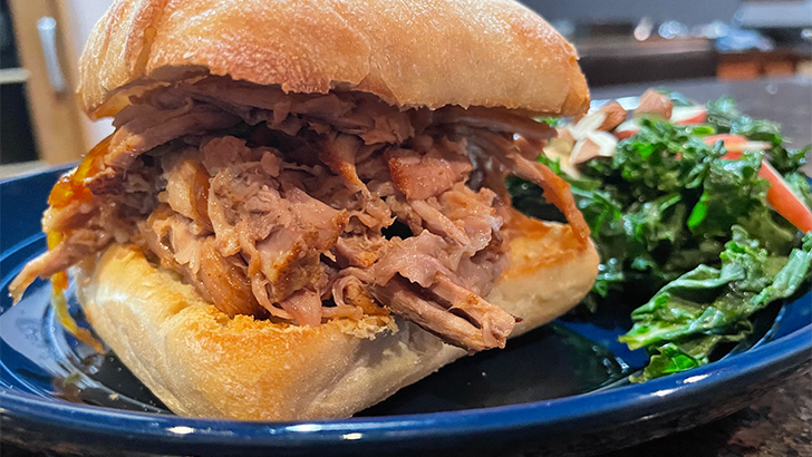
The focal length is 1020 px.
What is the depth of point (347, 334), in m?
0.199
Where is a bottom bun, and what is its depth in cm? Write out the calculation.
Pixel: (299, 356)
Opposite edges: (116, 351), (589, 289)
Size in the image = sqrt((589 - 116)^2 + (351 - 289)^2) = 477 px
Actual size: about 9.5 cm
Depth = focal length * actual size / size in the image = 1020 * 9.5 / 477 = 20.3 cm
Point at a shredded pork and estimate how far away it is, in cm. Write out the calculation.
Pixel: (313, 206)
Opposite edges: (55, 206), (586, 229)
Size in the image = sqrt((586 - 55)^2 + (229 - 206)^2) = 531 px
Actual size: about 10.9 cm
Depth = focal length * actual size / size in the image = 1020 * 10.9 / 531 = 20.9 cm
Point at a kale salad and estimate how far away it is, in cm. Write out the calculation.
Pixel: (685, 220)
Opposite edges: (605, 106), (752, 329)
Size in the image = sqrt((752 - 605)^2 + (329 - 106)^2) = 267 px
Actual size: about 6.7 cm
Depth = focal length * actual size / size in the image = 1020 * 6.7 / 267 = 25.6 cm
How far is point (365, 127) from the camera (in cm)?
21.0
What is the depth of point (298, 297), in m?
0.197
